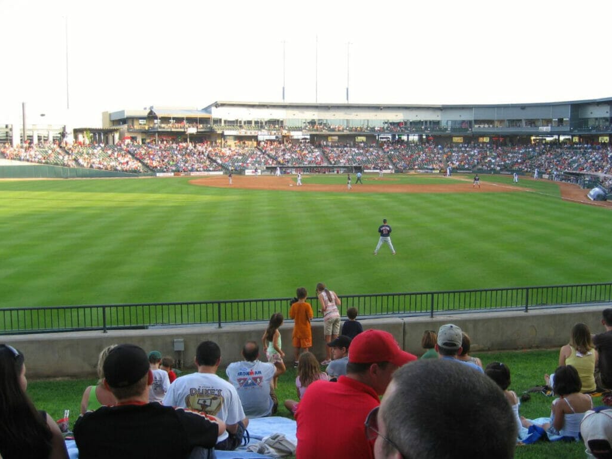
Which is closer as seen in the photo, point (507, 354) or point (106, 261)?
point (507, 354)

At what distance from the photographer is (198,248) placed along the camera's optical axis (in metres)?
24.9

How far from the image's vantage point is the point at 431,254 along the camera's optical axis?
78.6 feet

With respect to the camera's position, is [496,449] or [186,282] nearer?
[496,449]

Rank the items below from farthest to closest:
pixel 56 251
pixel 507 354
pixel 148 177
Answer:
pixel 148 177
pixel 56 251
pixel 507 354

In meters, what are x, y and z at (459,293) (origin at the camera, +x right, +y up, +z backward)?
(4.39, -1.83, -16.46)

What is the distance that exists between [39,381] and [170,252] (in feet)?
41.6

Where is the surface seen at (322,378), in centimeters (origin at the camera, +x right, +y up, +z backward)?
(24, -210, -811)

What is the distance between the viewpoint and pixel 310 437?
3859mm

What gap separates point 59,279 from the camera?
19590mm

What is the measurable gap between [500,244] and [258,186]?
35910mm

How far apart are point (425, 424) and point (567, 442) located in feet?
19.4

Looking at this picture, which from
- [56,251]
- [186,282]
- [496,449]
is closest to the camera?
[496,449]

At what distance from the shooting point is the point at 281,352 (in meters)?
11.6

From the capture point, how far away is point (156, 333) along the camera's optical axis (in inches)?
475

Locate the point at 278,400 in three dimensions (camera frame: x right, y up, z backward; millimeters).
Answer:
(-474, -2945, -9890)

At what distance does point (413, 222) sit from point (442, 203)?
10178mm

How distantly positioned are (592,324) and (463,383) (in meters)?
13.2

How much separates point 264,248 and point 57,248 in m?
8.89

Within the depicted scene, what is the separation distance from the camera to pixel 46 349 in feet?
38.3

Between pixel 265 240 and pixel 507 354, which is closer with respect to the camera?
pixel 507 354

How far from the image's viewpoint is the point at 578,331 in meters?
8.93

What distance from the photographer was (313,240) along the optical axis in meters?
26.3
